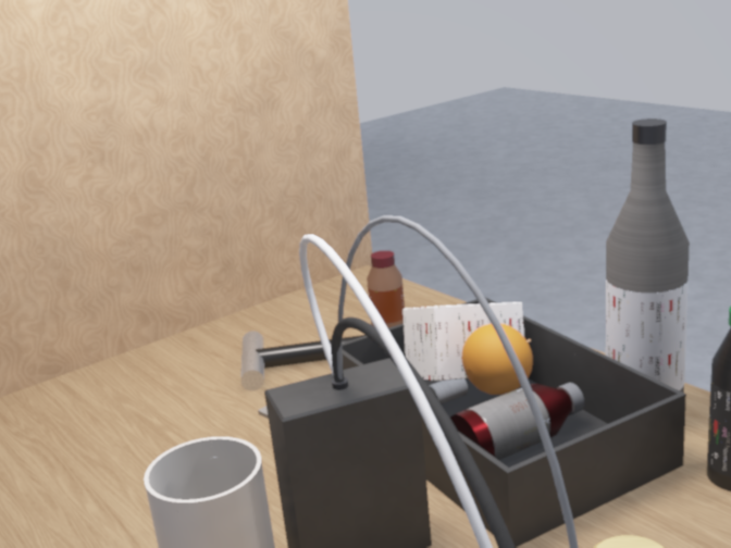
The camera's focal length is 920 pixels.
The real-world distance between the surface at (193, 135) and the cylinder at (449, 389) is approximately 47.9 cm.
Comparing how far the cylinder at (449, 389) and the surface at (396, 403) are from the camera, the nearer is the surface at (396, 403).
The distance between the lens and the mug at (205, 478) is 76.6 cm.
